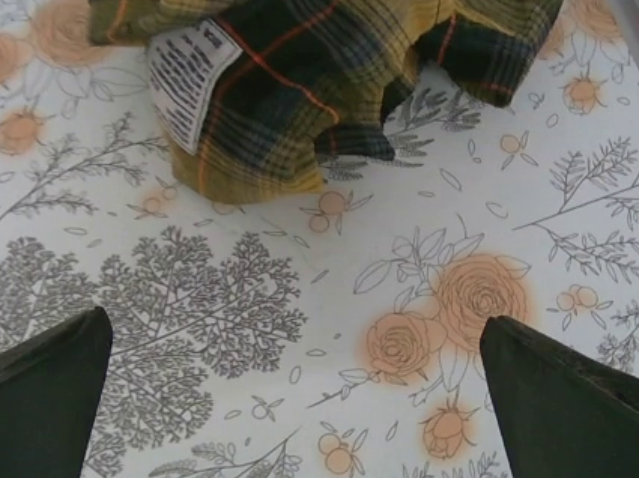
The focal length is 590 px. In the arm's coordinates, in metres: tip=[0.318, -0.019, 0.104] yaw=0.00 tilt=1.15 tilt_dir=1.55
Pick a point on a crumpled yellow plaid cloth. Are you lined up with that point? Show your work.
Crumpled yellow plaid cloth: pixel (330, 0)
Where the gripper would land if it went straight down: (284, 365)
Error right in the picture ~ 0.013 m
Error up in the picture ~ 0.120 m
Picture right, in the arm's axes = (cos(yaw), sin(yaw)) = (cos(0.00), sin(0.00)) = (1.000, 0.000)
Picture up, in the arm's axes = (-sin(yaw), cos(yaw)) = (0.000, 1.000)
Move = error right * picture right + error up * picture up = 0.013 * (1.000, 0.000) + 0.120 * (0.000, 1.000) = (0.013, 0.120) m
Goal = tip + move = (0.318, -0.019) + (0.013, 0.120) = (0.331, 0.101) m
Distance to move = sqrt(0.013**2 + 0.120**2) = 0.121 m
Lined up (within 0.02 m)? 0.121 >= 0.02, so no
